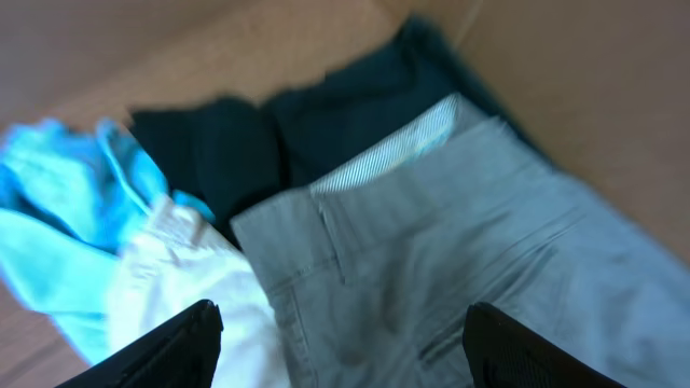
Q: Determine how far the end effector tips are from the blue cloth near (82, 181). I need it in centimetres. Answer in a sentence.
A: The separation between the fingertips and the blue cloth near (82, 181) measures 19.5 cm.
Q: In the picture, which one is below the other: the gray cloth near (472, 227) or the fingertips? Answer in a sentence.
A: In the picture, the fingertips are below the gray cloth near (472, 227).
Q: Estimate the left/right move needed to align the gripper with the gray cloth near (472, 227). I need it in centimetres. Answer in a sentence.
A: Measured left/right from the fingertips, the gray cloth near (472, 227) sits 9.0 cm to the right.
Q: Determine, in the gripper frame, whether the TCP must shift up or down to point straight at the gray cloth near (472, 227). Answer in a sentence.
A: In the gripper's frame, pointing straight at the gray cloth near (472, 227) requires the gripper to move down.
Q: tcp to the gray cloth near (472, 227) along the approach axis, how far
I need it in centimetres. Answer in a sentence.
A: Depth-wise, along the approach, the gray cloth near (472, 227) lies in front of the fingers by 14.0 cm.
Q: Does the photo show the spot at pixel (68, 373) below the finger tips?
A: Yes.
